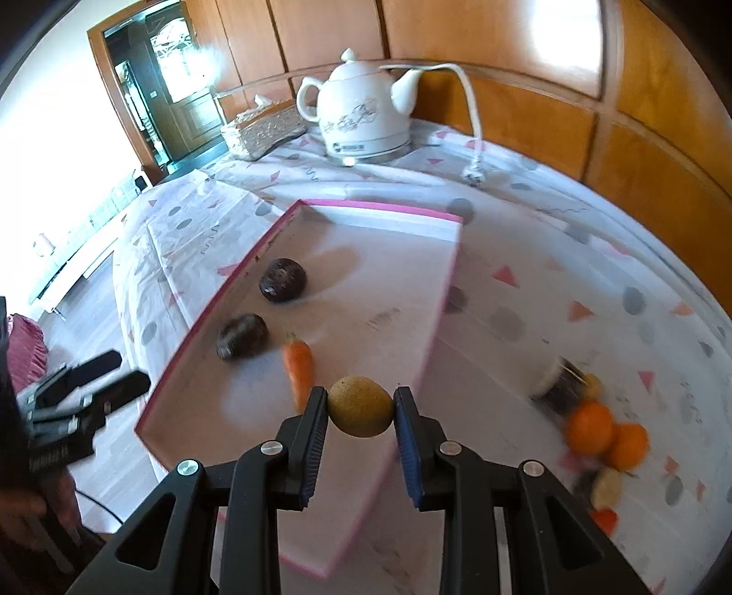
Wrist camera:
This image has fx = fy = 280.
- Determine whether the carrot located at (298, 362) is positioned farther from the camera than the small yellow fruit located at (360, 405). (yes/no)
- Yes.
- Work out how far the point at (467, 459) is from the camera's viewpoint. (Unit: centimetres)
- Around 7.2 centimetres.
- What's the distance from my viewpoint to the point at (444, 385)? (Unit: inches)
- Looks like 7.5 inches.
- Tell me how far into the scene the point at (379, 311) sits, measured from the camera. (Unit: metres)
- 0.229 metres.
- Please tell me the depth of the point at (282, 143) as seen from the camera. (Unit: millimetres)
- 543 millimetres, roughly.
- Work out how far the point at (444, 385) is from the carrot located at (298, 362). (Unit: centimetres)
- Best guess: 10.4 centimetres.
